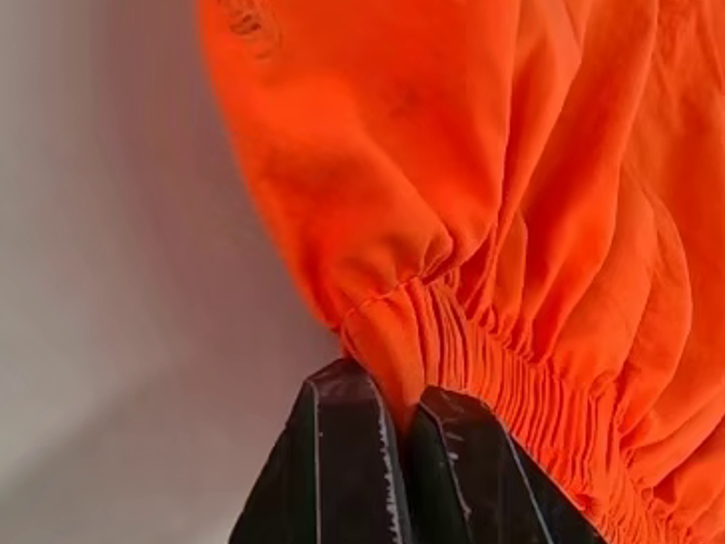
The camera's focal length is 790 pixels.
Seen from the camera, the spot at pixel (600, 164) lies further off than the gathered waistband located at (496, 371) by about 24 mm.
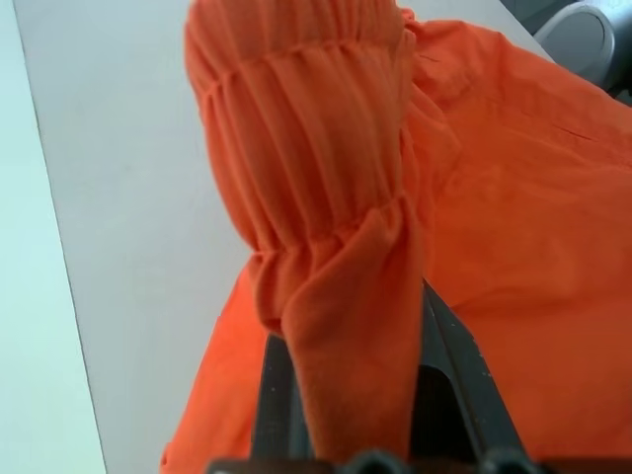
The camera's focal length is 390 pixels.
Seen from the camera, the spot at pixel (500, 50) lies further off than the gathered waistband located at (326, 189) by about 133 mm.
